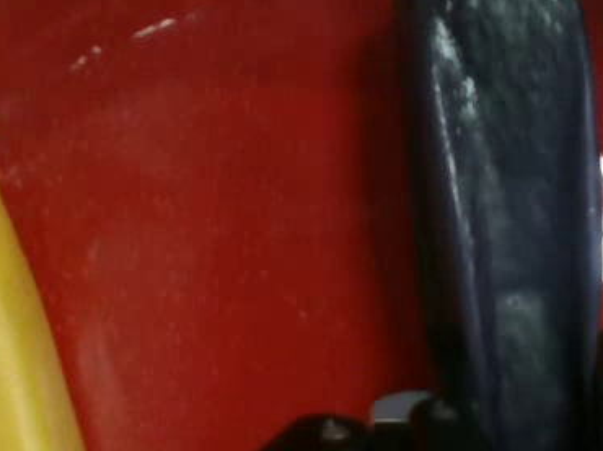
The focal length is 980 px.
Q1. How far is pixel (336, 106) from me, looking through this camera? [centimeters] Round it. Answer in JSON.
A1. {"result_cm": 24}

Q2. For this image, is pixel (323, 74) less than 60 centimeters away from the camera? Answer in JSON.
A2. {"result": true}

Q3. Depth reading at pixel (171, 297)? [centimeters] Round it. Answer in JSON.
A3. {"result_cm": 23}

